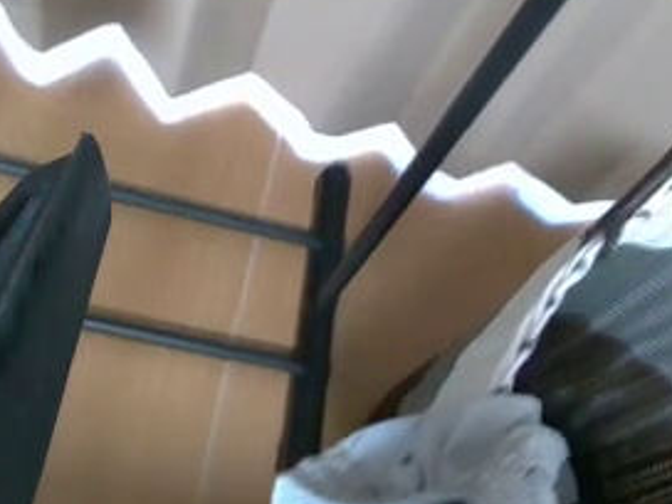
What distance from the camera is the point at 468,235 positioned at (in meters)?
1.05

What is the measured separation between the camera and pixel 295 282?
924 millimetres

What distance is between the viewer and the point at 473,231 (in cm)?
105.5

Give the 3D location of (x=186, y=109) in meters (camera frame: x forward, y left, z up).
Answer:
(0.953, 0.177, 0.170)

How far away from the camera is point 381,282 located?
0.98 meters

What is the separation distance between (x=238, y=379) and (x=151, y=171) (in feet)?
0.83

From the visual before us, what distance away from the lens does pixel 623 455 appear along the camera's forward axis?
90.0 centimetres

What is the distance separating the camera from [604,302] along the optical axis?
82.5cm

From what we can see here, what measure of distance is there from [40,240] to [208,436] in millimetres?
717

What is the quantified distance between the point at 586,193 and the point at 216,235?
542mm

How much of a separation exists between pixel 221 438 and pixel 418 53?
1.603 feet

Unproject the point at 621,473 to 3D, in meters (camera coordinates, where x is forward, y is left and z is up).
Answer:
(0.903, -0.320, -0.247)

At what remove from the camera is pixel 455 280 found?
1.02 m

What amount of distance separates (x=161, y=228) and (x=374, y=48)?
1.052ft

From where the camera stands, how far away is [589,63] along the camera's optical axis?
0.92 metres

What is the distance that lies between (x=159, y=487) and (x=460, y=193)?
1.757 feet

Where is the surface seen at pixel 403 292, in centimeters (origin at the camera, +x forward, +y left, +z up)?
(98.9, -8.5, -5.0)

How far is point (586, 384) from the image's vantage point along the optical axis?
0.90 metres
